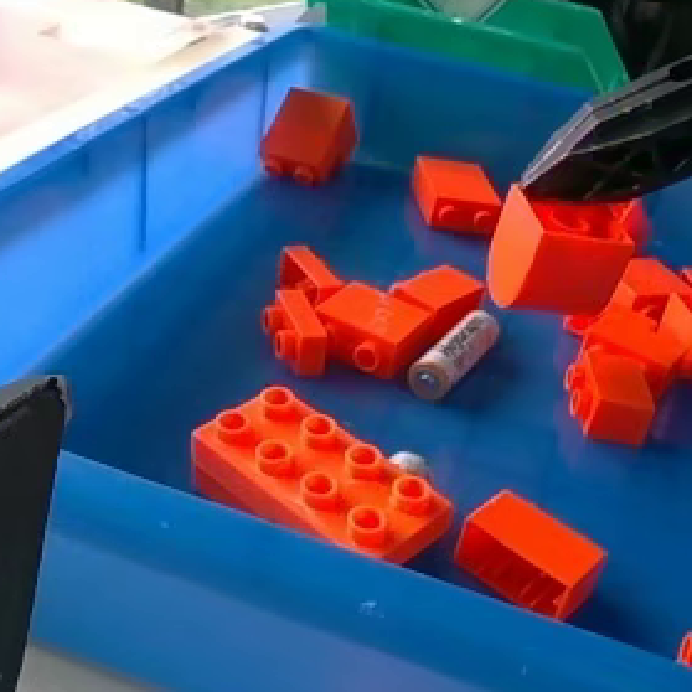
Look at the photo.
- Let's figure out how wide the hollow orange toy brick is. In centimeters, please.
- It measures about 3 cm.
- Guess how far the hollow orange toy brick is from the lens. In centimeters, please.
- The depth is 29 cm.
